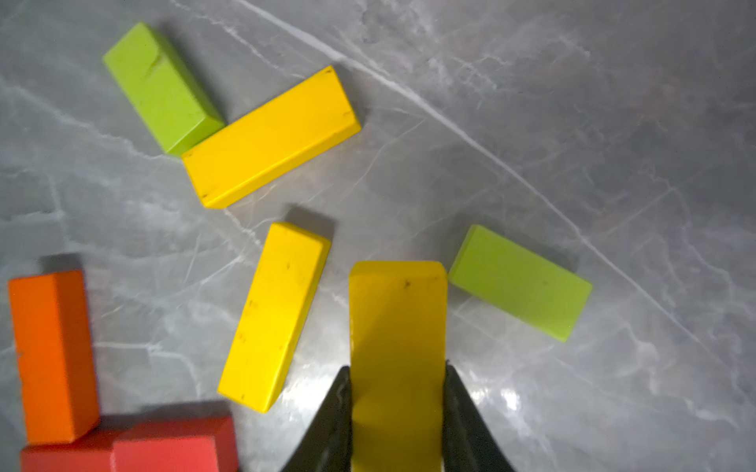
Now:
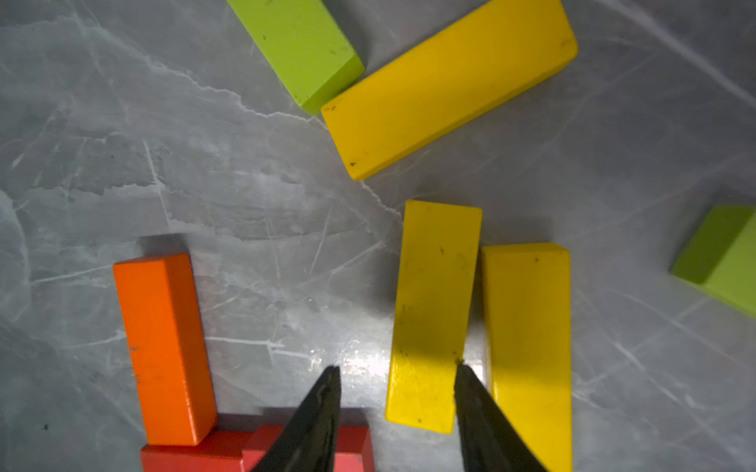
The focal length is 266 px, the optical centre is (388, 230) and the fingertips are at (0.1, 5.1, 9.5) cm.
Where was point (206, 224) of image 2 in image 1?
[98, 244]
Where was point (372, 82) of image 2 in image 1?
[218, 137]
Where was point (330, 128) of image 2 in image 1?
[188, 169]
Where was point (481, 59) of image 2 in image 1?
[293, 123]
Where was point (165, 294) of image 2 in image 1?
[52, 305]
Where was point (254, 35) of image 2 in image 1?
[133, 101]
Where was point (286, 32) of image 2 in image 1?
[156, 99]
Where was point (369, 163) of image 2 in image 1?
[217, 195]
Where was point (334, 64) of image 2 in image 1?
[191, 123]
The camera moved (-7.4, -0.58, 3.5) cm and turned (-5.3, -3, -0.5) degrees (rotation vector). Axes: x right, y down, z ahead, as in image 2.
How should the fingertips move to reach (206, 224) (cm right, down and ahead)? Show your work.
Same point in image 1: (98, 244)
Lens distortion: small
With the camera's turn undone = (98, 244) rotated by (5.3, 3, 0.5) degrees = (127, 217)
Disparity in x = 127 - 206 = -79 px
Pixels from centre = 127 - 388 = -261 px
Depth = (focal length × move right - pixels from centre × move ahead) / disparity = (266 × (-7.4) - (-261) × 3.5) / (-79) = (-1968.4 - (-913.5)) / (-79) = -1054.9 / (-79) = 13.4 cm
Right of the camera = (x - centre x) × depth / focal length = (206 - 388) × 13.4 / 266 = -9.2 cm
Down from the camera = (y - centre y) × depth / focal length = (224 - 230) × 13.4 / 266 = -0.3 cm
From the fingertips = (right, down, depth) - fingertips = (-9.2, -0.3, 13.4) - (0.1, 5.1, 9.5) = (-9.3, -5.4, 3.9) cm
Between the fingers? no
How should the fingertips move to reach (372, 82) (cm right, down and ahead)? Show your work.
Same point in image 1: (218, 137)
Lens distortion: small
With the camera's turn undone = (218, 137) rotated by (5.3, 3, 0.5) degrees = (232, 110)
Disparity in x = 232 - 372 = -140 px
Pixels from centre = 232 - 388 = -156 px
Depth = (focal length × move right - pixels from centre × move ahead) / disparity = (266 × (-7.4) - (-156) × 3.5) / (-140) = (-1968.4 - (-546)) / (-140) = -1422.4 / (-140) = 10.2 cm
Right of the camera ≈ -0.6 cm
Down from the camera ≈ -5.4 cm
From the fingertips = (right, down, depth) - fingertips = (-0.6, -5.4, 10.2) - (0.1, 5.1, 9.5) = (-0.7, -10.5, 0.7) cm
Between the fingers? no
